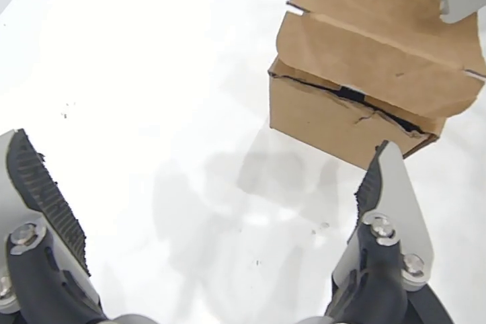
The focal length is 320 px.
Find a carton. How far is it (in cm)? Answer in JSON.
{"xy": [368, 64], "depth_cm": 13.7}
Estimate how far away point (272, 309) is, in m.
0.201
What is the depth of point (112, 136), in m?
0.255
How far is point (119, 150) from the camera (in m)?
0.250
